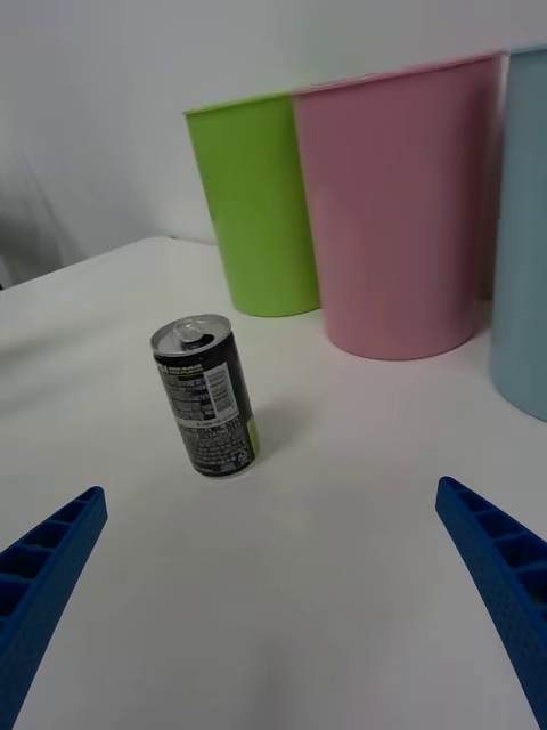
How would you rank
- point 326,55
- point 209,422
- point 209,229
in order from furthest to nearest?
point 209,229 → point 326,55 → point 209,422

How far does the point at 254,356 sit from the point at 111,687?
303 mm

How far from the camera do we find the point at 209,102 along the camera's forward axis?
25.60 inches

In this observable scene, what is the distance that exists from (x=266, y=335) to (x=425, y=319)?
17.6 cm

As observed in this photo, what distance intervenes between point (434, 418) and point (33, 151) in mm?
1377

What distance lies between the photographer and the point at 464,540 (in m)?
0.124

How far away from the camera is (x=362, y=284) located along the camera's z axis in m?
0.379

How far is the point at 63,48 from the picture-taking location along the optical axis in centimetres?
86.6

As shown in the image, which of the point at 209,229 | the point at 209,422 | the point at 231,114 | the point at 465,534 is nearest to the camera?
the point at 465,534

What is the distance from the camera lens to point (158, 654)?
0.219 m

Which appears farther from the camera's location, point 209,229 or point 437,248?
point 209,229

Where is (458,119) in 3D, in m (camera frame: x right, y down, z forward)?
(0.128, -0.168, 0.298)

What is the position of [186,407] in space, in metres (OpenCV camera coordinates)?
(-0.052, 0.025, 0.282)

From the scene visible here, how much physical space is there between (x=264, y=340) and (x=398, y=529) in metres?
0.268

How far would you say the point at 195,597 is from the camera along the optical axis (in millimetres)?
242

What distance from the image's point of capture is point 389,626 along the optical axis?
212mm

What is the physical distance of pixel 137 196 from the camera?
95.1 cm

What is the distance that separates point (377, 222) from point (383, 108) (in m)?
0.078

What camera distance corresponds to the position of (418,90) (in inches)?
11.24

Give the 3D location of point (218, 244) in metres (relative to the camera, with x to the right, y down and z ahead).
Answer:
(-0.059, -0.146, 0.528)

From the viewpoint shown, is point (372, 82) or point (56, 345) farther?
point (56, 345)

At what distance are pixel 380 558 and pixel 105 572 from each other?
0.160 metres

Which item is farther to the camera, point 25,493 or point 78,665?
point 25,493
